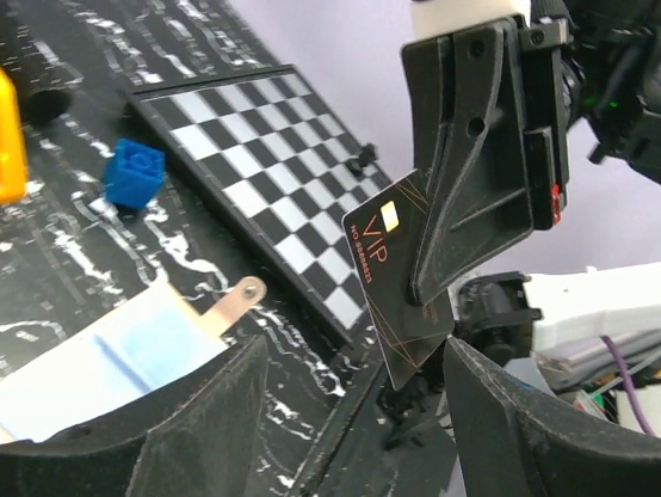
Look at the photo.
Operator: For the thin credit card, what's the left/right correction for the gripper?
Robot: Best guess: 1.1 centimetres to the right.
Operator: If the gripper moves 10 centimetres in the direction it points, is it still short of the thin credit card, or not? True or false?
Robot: false
